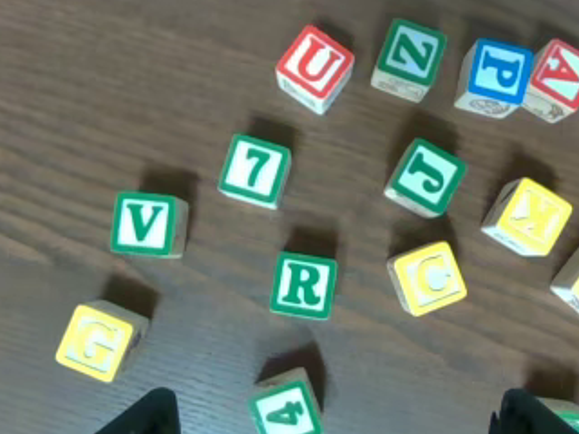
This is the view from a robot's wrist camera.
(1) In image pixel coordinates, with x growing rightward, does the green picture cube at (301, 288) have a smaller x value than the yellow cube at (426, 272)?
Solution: yes
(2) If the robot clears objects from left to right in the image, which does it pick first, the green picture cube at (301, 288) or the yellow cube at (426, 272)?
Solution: the green picture cube
